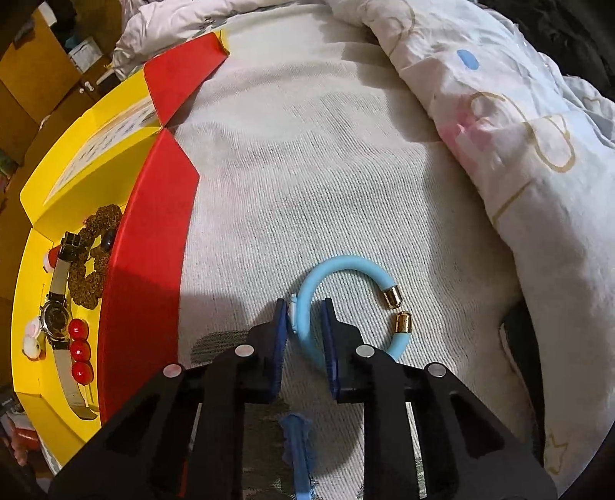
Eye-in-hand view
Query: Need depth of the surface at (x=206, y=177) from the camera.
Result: About 169 mm
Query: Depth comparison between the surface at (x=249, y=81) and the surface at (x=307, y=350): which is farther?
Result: The surface at (x=249, y=81)
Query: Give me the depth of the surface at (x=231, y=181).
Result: About 163 mm
